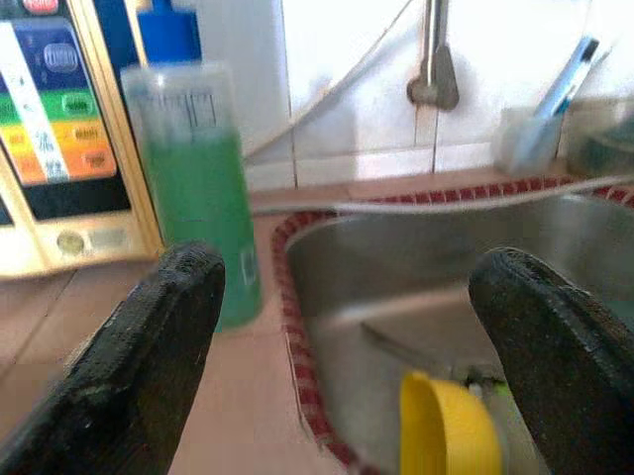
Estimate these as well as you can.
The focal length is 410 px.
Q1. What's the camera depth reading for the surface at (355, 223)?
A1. 0.451 meters

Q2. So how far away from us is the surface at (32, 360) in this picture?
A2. 0.259 meters

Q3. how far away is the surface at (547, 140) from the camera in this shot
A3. 0.481 meters

